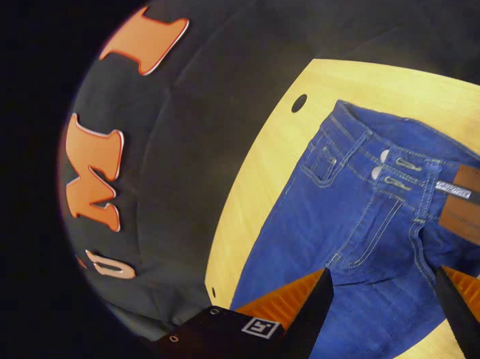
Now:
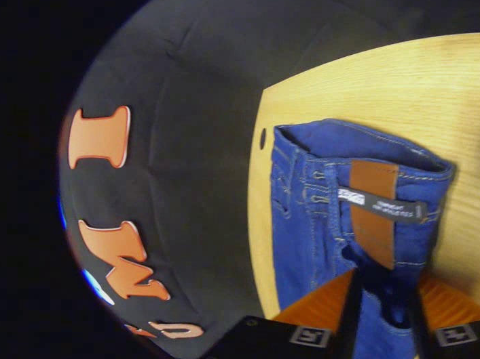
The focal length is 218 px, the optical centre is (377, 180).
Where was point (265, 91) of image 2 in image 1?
[314, 60]
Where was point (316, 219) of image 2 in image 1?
[377, 197]
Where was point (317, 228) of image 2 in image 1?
[374, 205]
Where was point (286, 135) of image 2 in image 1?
[352, 113]
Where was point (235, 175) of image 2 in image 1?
[247, 127]
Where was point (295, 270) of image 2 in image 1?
[306, 236]
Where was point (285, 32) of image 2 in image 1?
[363, 16]
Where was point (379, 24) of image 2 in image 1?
[443, 45]
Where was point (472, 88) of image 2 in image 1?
out of view
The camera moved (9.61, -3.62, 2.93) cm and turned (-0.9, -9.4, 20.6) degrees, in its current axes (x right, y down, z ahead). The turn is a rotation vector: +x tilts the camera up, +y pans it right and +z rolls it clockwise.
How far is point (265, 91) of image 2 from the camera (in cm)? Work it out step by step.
Match in image 1: (314, 60)
Lens distortion: too large to triangulate
Depth by eye ≈ 47.5 cm
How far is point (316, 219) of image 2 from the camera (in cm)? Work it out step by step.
Match in image 1: (377, 197)
Lens distortion: too large to triangulate
Depth by eye ≈ 19.7 cm
